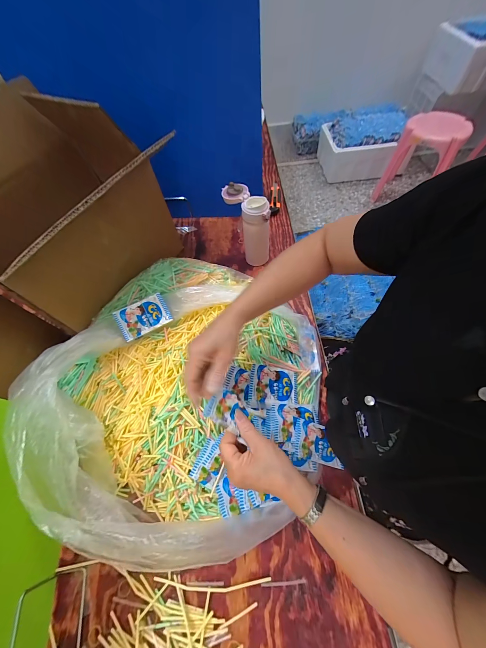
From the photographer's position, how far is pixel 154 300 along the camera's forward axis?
21.08 inches

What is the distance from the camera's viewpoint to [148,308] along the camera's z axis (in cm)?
53.8

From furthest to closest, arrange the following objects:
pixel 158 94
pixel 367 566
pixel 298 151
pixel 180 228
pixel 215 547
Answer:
1. pixel 298 151
2. pixel 180 228
3. pixel 158 94
4. pixel 215 547
5. pixel 367 566

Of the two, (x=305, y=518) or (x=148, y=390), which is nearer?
(x=305, y=518)

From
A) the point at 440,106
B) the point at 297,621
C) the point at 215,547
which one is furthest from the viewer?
the point at 440,106

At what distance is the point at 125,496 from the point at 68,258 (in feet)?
1.58

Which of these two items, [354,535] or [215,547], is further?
[215,547]

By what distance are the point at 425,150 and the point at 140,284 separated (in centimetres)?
246.3

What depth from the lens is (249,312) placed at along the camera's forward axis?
0.36m

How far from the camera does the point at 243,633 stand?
0.35 metres

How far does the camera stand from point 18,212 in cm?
69.4

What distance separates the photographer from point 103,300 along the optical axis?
1.985ft

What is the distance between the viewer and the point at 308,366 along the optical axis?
51.8 centimetres

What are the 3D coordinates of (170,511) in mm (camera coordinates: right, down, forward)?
(-126, 324, 420)

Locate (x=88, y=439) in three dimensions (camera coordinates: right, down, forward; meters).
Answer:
(-0.274, 0.204, 0.427)

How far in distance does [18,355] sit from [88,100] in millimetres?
515

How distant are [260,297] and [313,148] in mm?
2460

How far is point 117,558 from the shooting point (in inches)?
10.60

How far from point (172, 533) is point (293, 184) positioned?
2.32 m

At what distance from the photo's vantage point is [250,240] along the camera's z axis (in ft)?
2.09

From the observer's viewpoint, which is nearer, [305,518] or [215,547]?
[305,518]

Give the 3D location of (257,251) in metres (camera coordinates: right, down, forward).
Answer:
(0.039, -0.199, 0.662)

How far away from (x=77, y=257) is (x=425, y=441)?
646 mm
